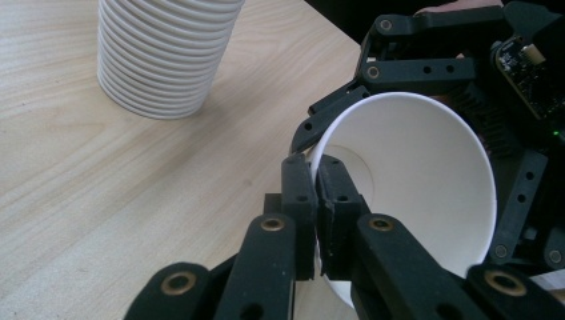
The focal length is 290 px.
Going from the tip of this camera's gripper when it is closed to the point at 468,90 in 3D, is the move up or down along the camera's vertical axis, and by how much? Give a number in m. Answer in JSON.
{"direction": "up", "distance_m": 0.038}

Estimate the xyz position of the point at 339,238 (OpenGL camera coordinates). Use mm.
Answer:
(14, -20, -73)

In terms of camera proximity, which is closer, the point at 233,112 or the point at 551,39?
the point at 551,39

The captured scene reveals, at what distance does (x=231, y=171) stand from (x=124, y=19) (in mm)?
105

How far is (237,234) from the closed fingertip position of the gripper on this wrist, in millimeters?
78

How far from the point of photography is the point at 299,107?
0.945 ft

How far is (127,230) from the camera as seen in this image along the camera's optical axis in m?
0.144

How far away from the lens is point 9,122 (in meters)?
0.148

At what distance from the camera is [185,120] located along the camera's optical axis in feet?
0.675

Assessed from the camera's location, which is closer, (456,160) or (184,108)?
(456,160)

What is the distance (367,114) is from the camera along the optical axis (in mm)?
108

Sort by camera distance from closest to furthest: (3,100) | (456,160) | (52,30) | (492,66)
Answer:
(456,160) < (492,66) < (3,100) < (52,30)

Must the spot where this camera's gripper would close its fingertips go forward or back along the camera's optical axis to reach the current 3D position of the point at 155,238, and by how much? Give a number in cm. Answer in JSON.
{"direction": "forward", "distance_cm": 3.5}

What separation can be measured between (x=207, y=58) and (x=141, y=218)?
0.099m

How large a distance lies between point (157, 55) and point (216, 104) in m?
0.075

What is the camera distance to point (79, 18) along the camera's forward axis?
0.214 m

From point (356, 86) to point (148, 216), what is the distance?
0.406ft

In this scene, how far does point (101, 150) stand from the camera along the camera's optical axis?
16.2 centimetres

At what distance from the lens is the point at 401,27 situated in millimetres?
128

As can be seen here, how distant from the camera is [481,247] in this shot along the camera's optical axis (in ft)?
0.303

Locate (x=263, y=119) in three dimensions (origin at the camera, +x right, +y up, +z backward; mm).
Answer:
(-17, 35, -249)

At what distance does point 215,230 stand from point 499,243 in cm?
13.4

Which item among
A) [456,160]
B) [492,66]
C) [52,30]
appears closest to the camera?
[456,160]

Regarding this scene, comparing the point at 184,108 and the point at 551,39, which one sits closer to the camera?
the point at 551,39

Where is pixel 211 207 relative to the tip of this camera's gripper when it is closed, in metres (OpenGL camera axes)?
(-0.053, -0.021, -0.061)

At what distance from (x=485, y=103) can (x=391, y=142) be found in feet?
0.166

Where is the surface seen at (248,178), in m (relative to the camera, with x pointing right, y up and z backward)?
(-0.024, -0.012, -0.202)
